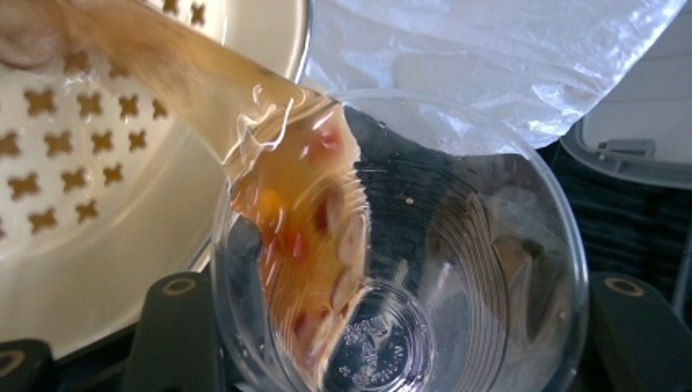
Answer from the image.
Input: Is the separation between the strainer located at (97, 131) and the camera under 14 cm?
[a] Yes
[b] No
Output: a
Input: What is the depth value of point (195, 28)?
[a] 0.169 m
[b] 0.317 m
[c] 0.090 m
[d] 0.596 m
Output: c
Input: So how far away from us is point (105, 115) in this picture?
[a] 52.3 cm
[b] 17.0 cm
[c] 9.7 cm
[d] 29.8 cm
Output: c
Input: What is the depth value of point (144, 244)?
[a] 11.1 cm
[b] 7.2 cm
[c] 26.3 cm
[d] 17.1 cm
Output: a
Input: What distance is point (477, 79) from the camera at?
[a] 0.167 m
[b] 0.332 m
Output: a
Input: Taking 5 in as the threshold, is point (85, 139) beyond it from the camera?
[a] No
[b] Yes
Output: a
